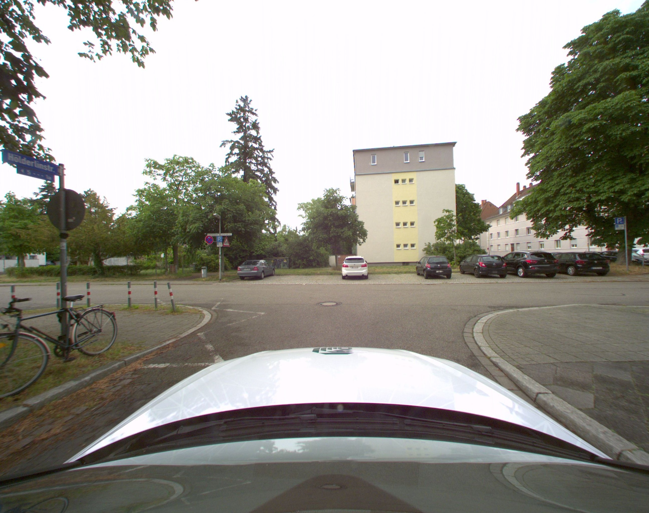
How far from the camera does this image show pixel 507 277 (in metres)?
14.7

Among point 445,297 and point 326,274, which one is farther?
point 326,274

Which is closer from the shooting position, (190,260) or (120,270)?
(120,270)

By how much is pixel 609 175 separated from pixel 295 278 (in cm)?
2062

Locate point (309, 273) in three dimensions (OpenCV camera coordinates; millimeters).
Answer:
(-1697, 1516, 20543)

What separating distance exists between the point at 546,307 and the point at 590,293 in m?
3.80

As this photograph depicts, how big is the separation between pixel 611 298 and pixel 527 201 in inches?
574

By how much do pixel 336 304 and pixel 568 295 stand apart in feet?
25.1

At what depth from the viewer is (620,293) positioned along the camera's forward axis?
8058 millimetres

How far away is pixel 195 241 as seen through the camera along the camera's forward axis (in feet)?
59.5

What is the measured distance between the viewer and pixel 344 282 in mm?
14693

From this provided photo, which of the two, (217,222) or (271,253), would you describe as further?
(271,253)

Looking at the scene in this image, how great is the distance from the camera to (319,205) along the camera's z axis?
21889mm

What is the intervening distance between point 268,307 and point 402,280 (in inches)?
387

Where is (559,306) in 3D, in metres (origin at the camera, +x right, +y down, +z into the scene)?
(5.91, 1.30, 6.22)

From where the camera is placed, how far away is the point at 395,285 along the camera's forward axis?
12393 millimetres

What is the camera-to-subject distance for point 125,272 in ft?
74.4

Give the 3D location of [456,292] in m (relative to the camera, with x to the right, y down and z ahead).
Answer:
(4.75, 1.38, 9.05)

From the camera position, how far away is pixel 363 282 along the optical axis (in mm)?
14610

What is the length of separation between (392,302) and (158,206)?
776 inches

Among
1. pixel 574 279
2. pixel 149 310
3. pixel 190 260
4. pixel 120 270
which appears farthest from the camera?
pixel 190 260

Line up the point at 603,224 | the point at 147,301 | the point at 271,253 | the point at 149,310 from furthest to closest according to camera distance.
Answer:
the point at 271,253
the point at 603,224
the point at 147,301
the point at 149,310

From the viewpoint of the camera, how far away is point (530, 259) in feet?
47.2
